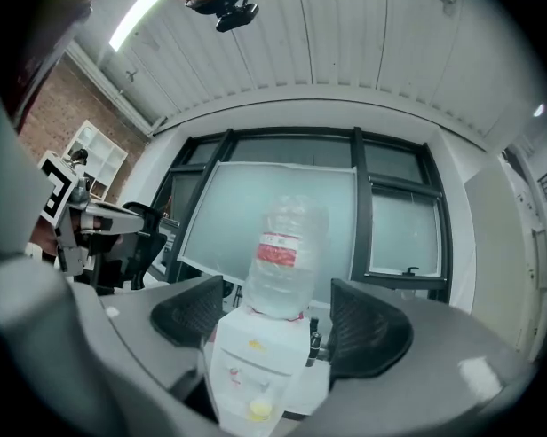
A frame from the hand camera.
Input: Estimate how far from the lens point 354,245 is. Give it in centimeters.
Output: It's roughly 91.2cm from the lens.
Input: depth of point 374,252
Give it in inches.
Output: The camera is 35.2in from point 374,252.
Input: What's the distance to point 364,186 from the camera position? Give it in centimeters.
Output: Maybe 96.7cm.
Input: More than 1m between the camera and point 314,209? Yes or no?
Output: no
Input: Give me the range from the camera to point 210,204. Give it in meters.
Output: The camera is 1.385m from point 210,204.
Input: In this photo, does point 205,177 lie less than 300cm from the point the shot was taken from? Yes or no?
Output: yes
